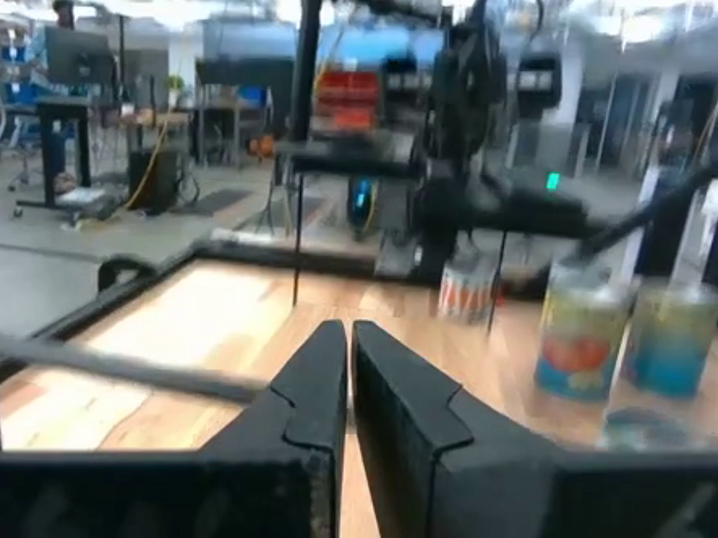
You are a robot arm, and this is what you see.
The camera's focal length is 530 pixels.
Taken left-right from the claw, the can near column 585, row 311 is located 248 mm right.
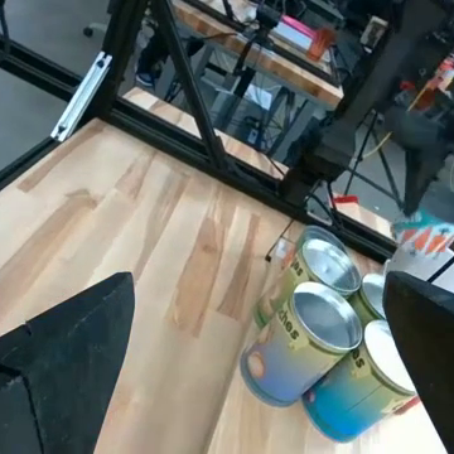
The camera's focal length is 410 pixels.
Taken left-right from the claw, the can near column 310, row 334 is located 52 mm right.
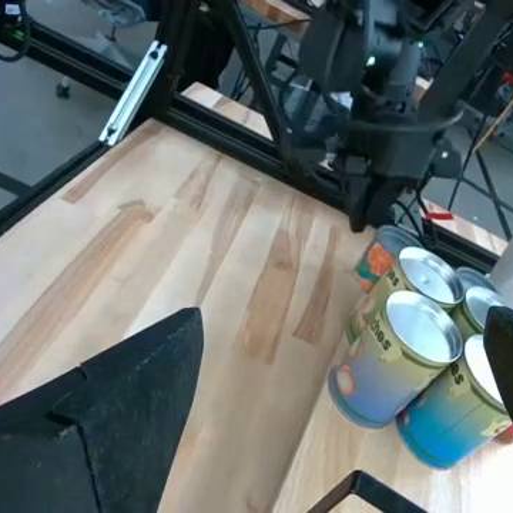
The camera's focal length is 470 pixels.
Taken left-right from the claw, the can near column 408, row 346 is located 58 mm right.
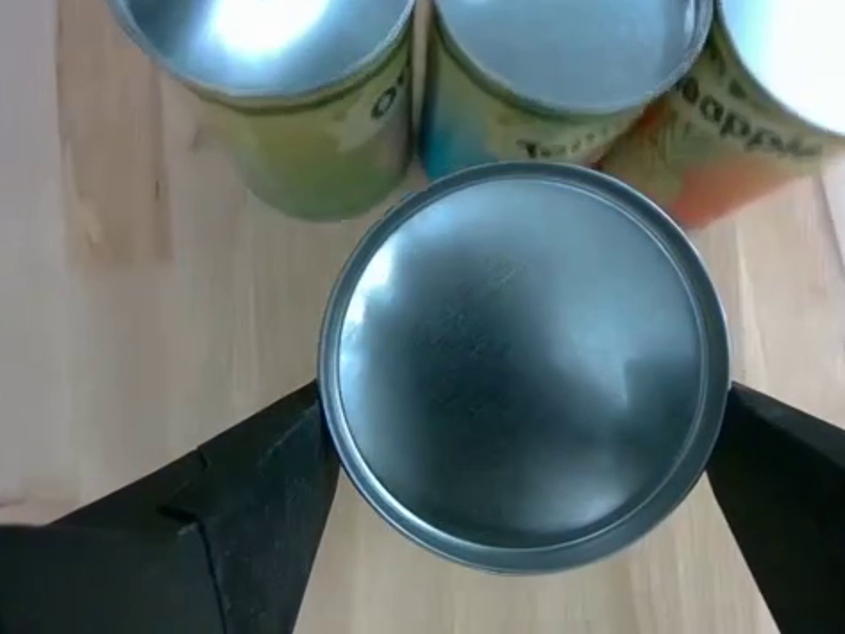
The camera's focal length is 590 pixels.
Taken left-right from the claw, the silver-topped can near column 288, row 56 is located 51 mm left.
